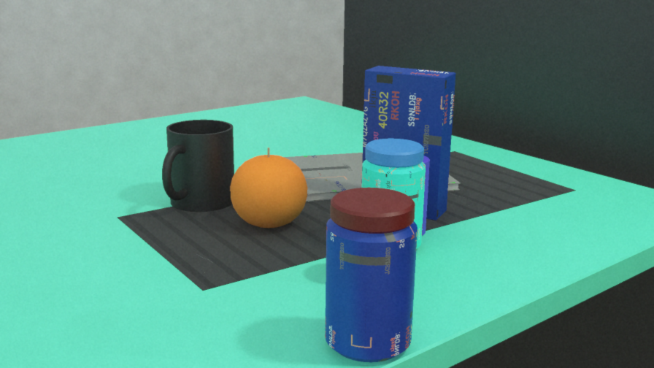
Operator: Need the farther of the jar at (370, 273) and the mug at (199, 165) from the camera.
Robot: mug
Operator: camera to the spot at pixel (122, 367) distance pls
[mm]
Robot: 539
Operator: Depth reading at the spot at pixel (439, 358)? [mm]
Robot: 585
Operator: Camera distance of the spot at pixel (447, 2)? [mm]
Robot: 1310
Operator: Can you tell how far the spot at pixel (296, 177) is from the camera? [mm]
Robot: 781
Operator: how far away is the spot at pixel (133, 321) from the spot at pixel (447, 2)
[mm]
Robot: 909
